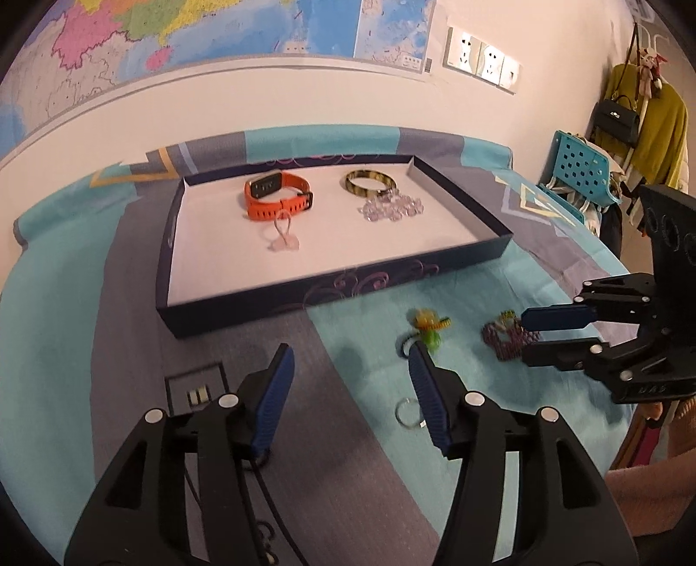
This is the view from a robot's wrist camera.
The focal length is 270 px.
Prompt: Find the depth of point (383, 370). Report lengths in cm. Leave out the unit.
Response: 15.1

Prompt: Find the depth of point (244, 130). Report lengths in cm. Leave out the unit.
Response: 31.0

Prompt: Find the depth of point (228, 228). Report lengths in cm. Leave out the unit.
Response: 22.0

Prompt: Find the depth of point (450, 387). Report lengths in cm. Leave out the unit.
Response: 8.2

